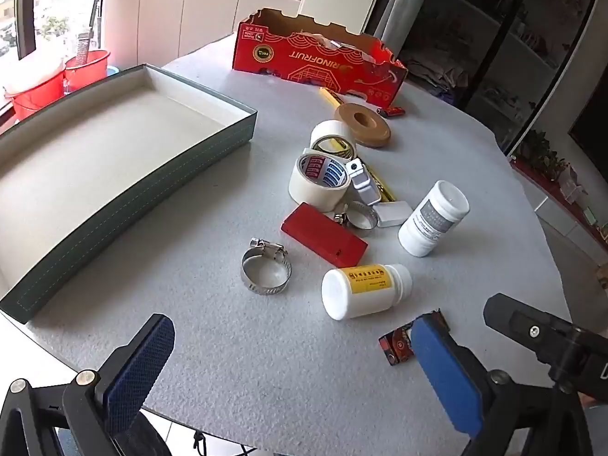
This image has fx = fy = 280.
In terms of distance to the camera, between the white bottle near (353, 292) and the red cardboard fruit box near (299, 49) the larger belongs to the red cardboard fruit box.
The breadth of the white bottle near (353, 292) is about 32 millimeters.
